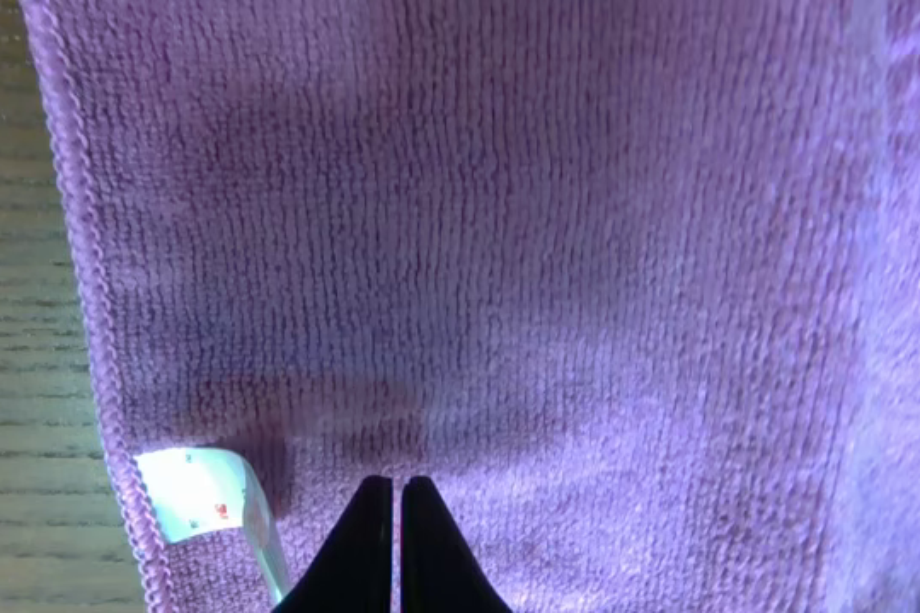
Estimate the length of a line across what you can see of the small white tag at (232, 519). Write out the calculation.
Actual size ~ 2.0 cm
Endpoints: (170, 542), (268, 507)
Apparent size = sqrt((268 - 170)**2 + (542 - 507)**2) = 104 px
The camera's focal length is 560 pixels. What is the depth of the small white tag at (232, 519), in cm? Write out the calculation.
Depth = focal length * actual size / apparent size = 560 * 2.0 / 104 = 10.8 cm
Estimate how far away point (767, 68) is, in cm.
9.0
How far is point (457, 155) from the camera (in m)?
0.09
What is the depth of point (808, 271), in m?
0.10
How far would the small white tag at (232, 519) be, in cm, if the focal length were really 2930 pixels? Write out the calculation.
Depth = focal length * actual size / apparent size = 2930 * 2.0 / 104 = 56.3 cm
